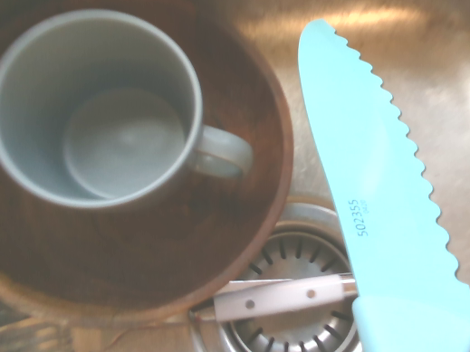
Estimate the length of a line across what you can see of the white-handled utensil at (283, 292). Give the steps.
Real span ~ 1.7 cm
Opposite edges: (282, 280), (287, 312)
Apparent span = sqrt((287 - 282)**2 + (312 - 280)**2) = 32 px
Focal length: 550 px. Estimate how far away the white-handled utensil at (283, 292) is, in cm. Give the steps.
Distance = focal length * real span / apparent span = 550 * 1.7 / 32 = 29.2 cm
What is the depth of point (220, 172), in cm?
25.2
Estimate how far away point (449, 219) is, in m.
0.34
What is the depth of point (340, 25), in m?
0.36
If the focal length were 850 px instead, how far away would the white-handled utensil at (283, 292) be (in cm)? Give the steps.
Distance = focal length * real span / apparent span = 850 * 1.7 / 32 = 45.2 cm
